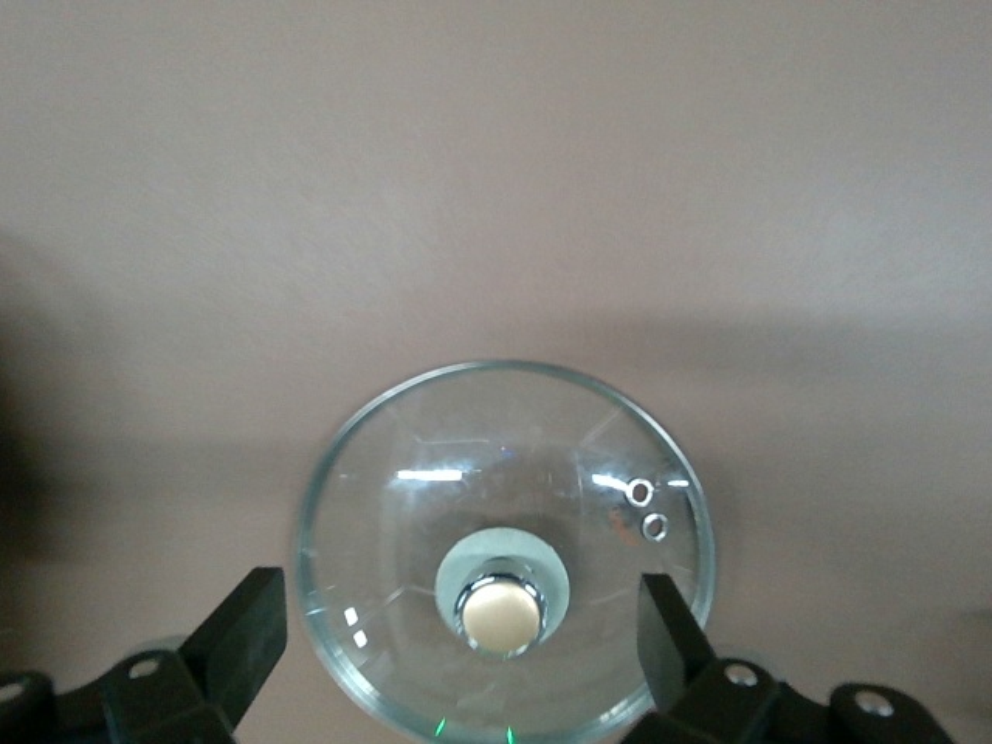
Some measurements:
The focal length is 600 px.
Measured across, the brass knob at (504,609) comes to 4 centimeters.
The estimated depth of the brass knob at (504,609) from the camera is 28 centimeters.
